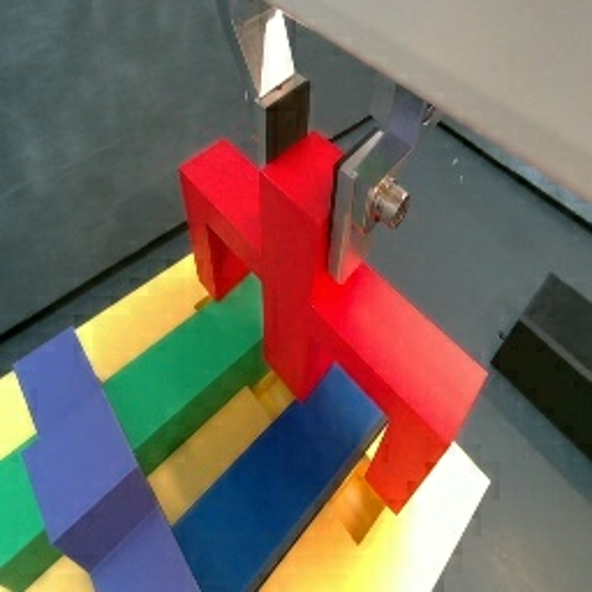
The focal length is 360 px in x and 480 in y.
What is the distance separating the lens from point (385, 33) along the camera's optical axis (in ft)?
0.236

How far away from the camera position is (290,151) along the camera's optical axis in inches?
5.53

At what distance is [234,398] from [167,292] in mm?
84

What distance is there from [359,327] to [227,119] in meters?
0.315

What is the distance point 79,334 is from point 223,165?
13.8 cm

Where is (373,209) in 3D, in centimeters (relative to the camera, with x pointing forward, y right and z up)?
(11.1, 2.6, 2.1)

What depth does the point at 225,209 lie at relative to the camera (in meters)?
0.172

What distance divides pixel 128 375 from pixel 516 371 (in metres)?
0.300

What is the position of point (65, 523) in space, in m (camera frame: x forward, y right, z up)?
(0.117, -0.073, -0.055)

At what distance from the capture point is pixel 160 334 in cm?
24.7

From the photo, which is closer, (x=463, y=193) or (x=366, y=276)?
(x=366, y=276)

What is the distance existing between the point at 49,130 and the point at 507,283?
44.9 centimetres

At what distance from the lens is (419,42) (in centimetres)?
6.7

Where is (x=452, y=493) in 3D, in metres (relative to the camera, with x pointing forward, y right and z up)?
(0.206, 0.094, -0.084)

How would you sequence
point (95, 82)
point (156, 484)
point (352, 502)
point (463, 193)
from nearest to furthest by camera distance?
point (156, 484) → point (352, 502) → point (95, 82) → point (463, 193)

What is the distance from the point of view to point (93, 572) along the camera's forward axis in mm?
140

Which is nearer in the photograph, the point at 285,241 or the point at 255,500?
the point at 285,241

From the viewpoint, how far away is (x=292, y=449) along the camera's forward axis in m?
0.184

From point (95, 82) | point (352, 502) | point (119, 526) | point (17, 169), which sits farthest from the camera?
point (95, 82)

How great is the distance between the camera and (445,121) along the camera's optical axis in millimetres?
523

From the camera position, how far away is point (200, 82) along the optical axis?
0.378 metres

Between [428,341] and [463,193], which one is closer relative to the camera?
[428,341]
